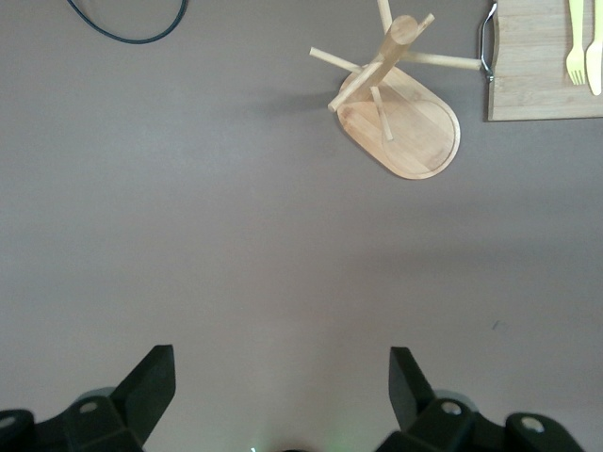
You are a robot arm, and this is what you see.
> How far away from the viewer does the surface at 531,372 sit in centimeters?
67.2
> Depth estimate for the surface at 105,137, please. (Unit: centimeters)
61.7
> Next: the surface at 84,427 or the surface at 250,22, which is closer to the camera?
surface at 84,427
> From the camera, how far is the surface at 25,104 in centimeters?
61.1
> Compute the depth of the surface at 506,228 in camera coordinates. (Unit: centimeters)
62.8
